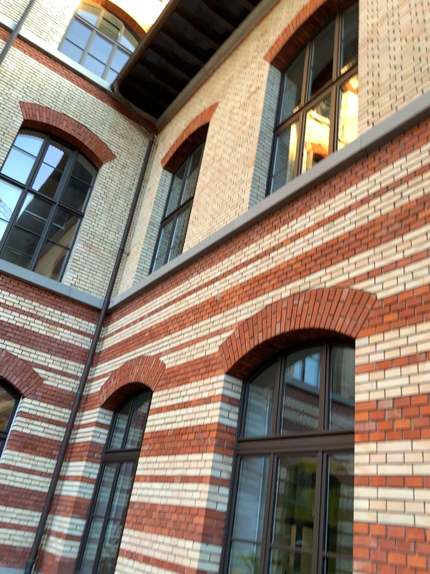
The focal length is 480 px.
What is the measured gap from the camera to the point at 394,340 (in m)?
3.42

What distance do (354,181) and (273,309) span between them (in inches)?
57.4

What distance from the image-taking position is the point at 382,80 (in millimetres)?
4570

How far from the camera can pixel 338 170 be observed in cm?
481

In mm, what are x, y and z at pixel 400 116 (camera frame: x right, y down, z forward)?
(1648, -1450, 4199)

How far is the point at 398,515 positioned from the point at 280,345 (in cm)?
197

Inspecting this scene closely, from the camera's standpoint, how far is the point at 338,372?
414 centimetres

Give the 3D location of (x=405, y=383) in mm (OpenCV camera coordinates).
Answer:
(1283, 686, 3193)

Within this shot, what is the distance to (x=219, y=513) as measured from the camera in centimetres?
443

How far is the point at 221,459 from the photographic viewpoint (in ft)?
15.2

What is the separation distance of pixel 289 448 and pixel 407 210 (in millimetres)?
2225

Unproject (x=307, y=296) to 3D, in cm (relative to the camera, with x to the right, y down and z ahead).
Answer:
(87, 14, 445)

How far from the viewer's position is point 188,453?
4922mm

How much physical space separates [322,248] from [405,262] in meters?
1.02

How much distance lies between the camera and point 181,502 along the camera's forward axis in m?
4.68

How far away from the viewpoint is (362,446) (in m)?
3.26
